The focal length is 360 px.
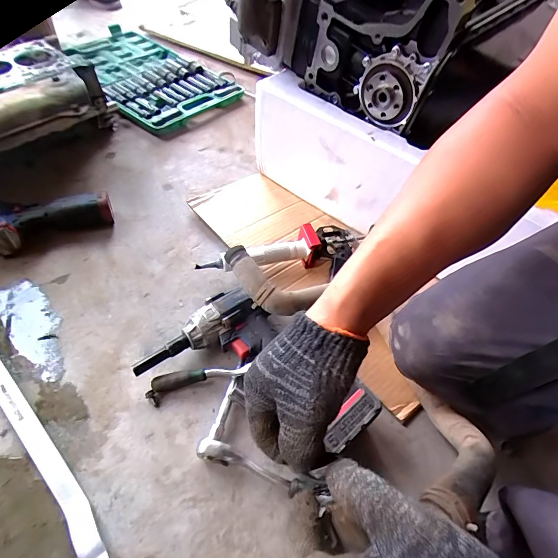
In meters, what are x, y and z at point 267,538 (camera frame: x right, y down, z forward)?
(-0.012, 0.284, 0.395)

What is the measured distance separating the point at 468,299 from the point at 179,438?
37.6 cm

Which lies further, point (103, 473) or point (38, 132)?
point (38, 132)

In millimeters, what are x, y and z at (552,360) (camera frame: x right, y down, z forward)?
(244, 73, 322)

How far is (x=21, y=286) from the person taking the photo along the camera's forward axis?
56.2cm

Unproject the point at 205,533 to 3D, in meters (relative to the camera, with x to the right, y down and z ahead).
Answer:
(-0.080, 0.277, 0.392)

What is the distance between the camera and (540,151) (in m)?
0.273

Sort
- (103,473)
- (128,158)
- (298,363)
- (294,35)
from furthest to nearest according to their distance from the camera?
(128,158), (294,35), (103,473), (298,363)

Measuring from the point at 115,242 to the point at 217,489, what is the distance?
0.432m

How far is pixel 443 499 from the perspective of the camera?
0.290 metres

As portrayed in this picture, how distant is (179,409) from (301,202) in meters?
0.453

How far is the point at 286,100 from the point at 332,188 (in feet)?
0.572

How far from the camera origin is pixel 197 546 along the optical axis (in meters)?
0.384

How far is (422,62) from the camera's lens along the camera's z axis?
0.520 metres

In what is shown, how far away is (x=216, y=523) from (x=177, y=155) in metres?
0.684

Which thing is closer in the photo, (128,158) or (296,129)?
(296,129)

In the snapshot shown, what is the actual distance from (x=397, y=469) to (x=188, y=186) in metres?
0.610

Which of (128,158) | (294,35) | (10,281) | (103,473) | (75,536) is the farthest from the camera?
(128,158)

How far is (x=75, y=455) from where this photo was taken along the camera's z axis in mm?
425

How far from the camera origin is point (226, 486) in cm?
42.2

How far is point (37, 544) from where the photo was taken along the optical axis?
0.372m

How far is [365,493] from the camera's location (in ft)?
0.707

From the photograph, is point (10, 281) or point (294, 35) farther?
point (294, 35)
